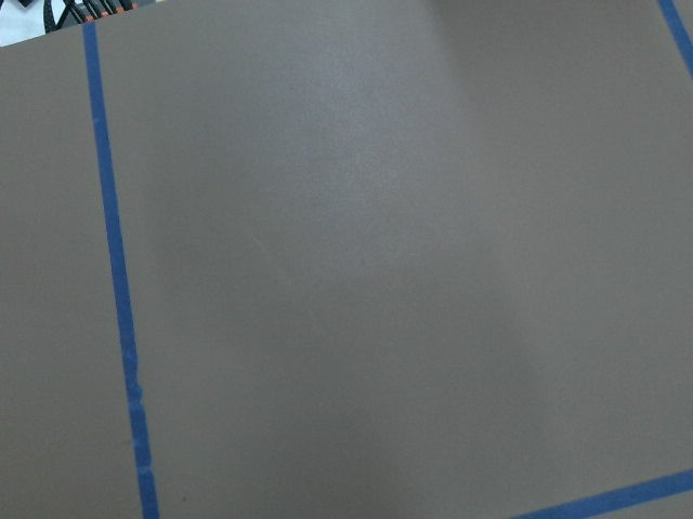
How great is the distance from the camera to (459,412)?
0.29 meters

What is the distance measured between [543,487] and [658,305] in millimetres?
127

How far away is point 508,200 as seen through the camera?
32.0cm

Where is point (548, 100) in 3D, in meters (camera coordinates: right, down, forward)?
(0.134, -0.106, 0.334)

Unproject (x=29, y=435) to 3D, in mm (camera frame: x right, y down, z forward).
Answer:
(-196, 110, 307)

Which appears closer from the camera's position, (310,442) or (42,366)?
(310,442)

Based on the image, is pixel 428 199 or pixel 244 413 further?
pixel 428 199

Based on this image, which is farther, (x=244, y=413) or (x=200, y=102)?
(x=200, y=102)

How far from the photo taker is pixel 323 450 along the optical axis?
0.958ft

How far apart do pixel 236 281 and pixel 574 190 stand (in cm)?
22.3

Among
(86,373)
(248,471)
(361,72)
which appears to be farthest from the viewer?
(361,72)

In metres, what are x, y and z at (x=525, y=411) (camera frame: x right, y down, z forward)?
(0.102, 0.089, 0.289)

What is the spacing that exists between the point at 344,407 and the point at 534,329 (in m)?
0.12

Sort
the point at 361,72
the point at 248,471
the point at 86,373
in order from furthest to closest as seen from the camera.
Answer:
the point at 361,72 → the point at 86,373 → the point at 248,471

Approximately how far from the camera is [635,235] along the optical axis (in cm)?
30.8

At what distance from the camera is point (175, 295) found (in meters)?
0.32

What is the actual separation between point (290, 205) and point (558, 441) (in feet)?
0.70

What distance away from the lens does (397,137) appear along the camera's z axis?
0.34 m

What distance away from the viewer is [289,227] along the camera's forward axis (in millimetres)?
327

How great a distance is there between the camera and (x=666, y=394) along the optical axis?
0.934ft

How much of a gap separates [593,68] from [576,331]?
0.18 meters

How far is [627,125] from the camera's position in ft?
1.07

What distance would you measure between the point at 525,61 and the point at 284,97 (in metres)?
0.17
